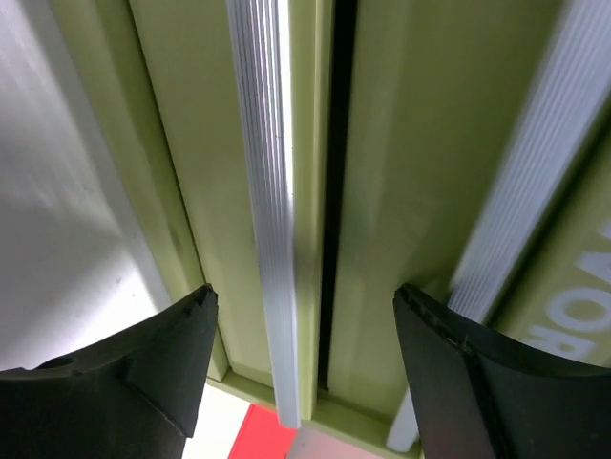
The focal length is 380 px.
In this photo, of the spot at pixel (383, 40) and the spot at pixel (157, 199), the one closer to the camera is the spot at pixel (383, 40).
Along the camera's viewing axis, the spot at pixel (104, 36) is 10 cm out.
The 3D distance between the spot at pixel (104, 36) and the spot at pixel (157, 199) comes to 5 cm.
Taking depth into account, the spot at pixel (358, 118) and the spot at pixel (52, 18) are 9 cm apart.
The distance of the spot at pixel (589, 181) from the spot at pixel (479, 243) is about 3 cm.
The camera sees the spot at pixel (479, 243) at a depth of 10 cm.
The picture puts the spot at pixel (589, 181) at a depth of 8 cm.
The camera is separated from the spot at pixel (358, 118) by 10 cm.
